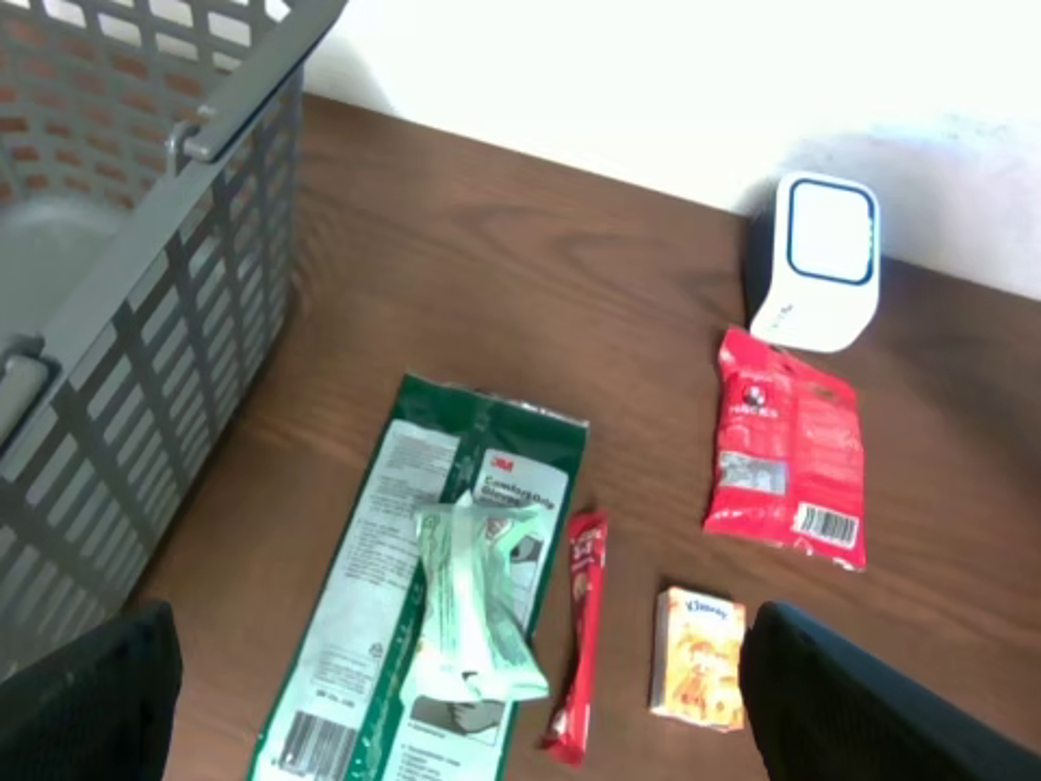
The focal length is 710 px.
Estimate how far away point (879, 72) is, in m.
0.53
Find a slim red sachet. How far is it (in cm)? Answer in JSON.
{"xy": [564, 740], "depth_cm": 40.0}
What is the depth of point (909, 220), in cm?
62.8
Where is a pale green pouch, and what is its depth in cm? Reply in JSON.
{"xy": [473, 658], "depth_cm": 39.0}
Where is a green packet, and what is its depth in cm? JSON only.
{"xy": [352, 730], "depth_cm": 39.4}
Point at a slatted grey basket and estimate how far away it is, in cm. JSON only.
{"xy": [29, 150], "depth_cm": 49.9}
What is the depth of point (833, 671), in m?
0.07
